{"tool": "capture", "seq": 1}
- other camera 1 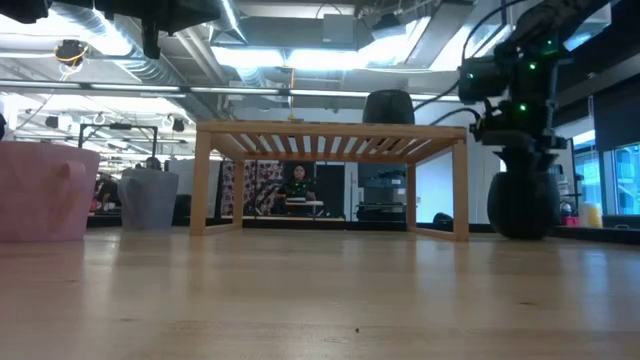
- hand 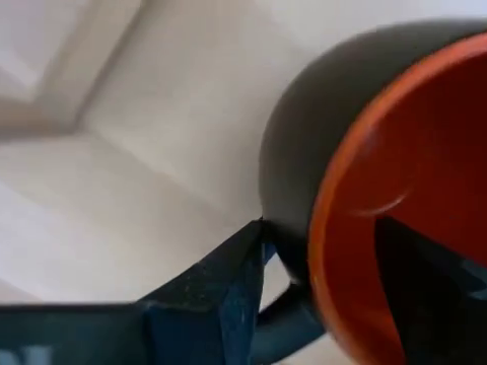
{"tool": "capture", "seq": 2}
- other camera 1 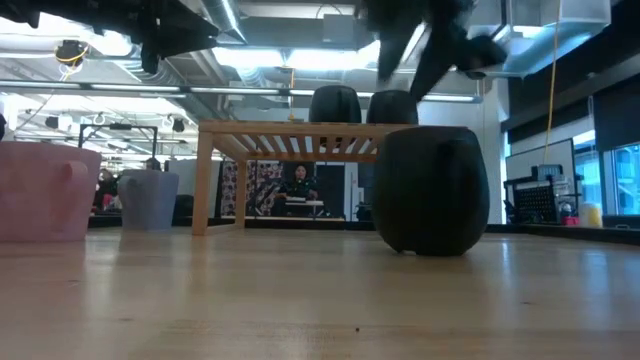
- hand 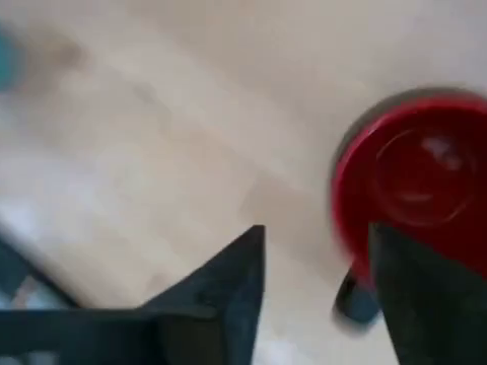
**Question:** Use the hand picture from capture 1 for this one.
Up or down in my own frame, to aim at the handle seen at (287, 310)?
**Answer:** Camera frame says down.

